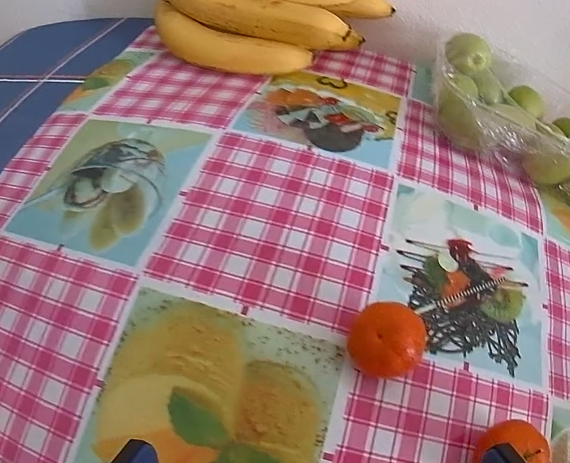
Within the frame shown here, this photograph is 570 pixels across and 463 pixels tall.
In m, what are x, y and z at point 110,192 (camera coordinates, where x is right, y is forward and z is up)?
(-0.115, 0.241, 0.031)

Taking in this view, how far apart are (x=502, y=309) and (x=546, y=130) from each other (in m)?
0.155

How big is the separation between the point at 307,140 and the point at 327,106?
0.183 feet

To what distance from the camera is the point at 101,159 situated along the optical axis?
0.258m

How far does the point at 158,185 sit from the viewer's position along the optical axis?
0.245 metres

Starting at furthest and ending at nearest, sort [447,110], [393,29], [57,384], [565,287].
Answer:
[393,29], [447,110], [565,287], [57,384]

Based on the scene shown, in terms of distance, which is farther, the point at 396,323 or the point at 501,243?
the point at 501,243

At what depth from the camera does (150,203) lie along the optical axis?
0.236 m

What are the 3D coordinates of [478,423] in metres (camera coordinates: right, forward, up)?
(0.102, 0.166, -0.096)

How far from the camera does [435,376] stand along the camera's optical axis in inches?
7.14

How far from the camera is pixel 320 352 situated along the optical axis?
0.185 metres

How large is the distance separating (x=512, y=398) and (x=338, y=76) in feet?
1.006

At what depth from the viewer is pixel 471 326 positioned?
0.201 m

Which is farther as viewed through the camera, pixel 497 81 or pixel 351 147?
pixel 497 81

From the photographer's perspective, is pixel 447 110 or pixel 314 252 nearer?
pixel 314 252

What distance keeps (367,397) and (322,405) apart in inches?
0.91

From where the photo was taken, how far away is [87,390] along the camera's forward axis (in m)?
0.164

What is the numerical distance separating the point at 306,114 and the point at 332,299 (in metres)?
0.162

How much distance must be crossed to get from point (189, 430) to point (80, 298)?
0.097m

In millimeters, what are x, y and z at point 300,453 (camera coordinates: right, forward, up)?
(6, 154, -100)

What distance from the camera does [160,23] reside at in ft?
1.077

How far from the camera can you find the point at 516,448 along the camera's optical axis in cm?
13.0

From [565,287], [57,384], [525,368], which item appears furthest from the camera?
[565,287]
